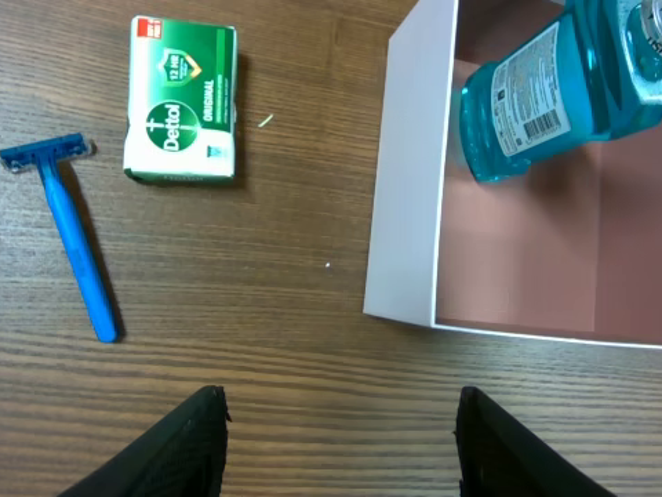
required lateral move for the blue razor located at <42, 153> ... left
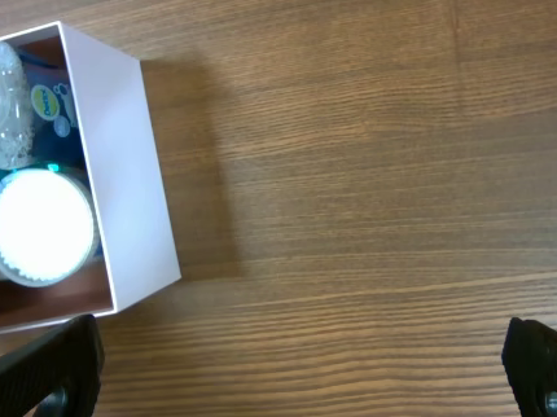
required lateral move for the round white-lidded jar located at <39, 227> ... left
